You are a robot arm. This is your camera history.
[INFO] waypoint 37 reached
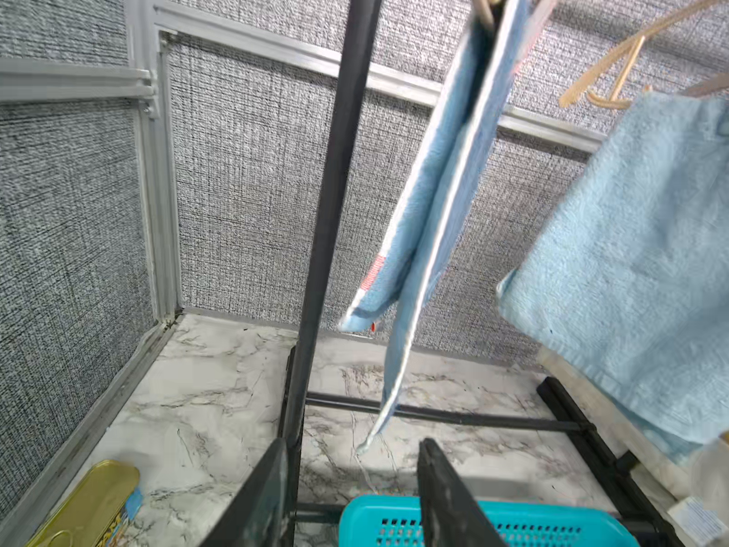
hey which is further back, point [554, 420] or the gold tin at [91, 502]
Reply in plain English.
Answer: Farther: point [554, 420]
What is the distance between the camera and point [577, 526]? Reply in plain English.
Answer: Somewhere near 14.3 inches.
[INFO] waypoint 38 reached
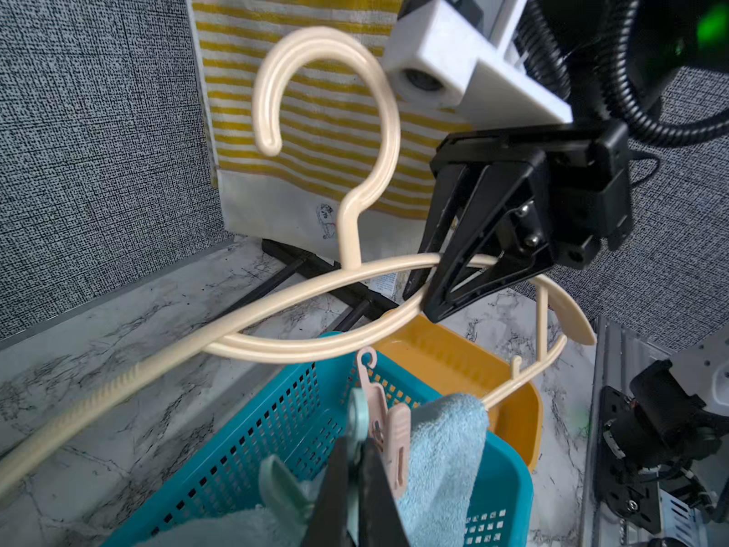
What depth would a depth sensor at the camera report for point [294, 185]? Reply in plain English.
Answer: Depth: 15.3 inches.
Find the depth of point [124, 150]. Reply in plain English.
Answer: Point [124, 150] sits about 17.1 inches away.
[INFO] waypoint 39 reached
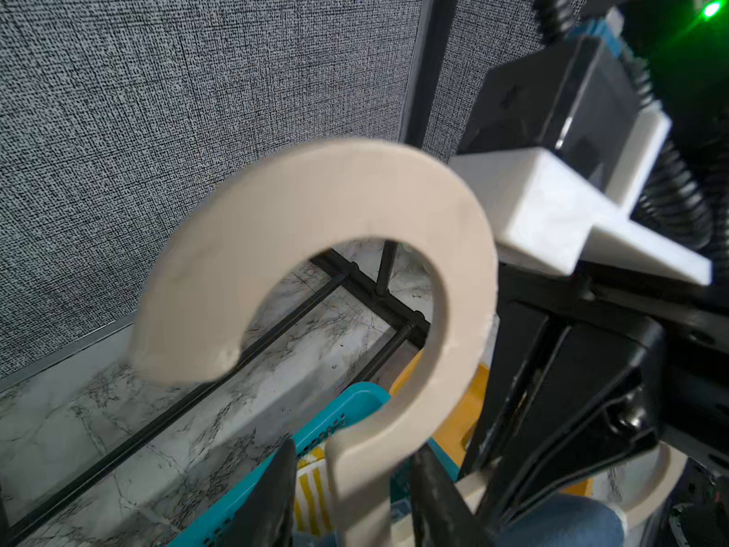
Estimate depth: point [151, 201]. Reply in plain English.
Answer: It's roughly 17.7 inches from the lens.
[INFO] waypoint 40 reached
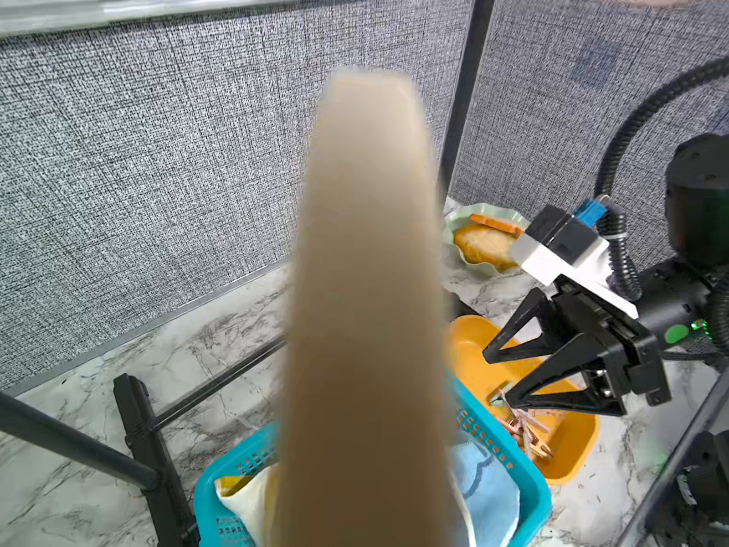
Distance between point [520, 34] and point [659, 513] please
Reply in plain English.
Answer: It's about 32.0 inches.
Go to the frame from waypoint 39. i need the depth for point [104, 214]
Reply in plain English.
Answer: 16.3 inches, roughly.
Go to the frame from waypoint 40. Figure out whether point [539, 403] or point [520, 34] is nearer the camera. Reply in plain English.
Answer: Point [539, 403] is nearer the lens.
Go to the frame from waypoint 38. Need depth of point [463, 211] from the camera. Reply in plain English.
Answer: The depth is 6.8 inches.
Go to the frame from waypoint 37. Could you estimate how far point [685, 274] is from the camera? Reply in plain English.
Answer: It's roughly 12.2 inches from the lens.
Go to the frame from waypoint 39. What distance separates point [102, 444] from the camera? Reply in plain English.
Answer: The camera is 14.6 inches from point [102, 444].
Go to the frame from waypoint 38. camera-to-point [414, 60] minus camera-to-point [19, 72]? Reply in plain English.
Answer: I'd say -8.1 inches.
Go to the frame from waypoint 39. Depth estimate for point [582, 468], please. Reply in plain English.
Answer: Approximately 4.9 inches.
